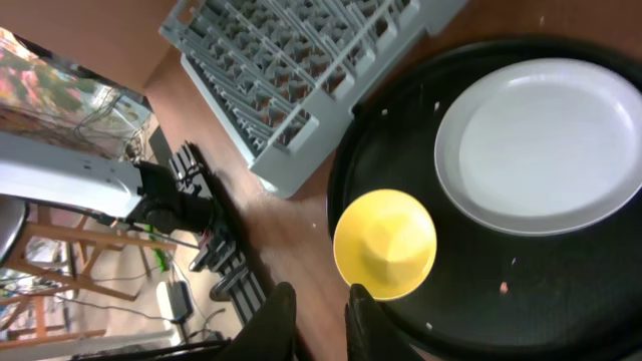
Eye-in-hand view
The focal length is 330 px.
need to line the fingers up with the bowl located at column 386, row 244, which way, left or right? right
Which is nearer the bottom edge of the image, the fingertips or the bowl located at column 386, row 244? the fingertips
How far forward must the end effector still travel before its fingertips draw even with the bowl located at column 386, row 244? 260mm
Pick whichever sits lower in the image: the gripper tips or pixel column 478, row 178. the gripper tips
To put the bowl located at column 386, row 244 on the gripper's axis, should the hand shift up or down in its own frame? down
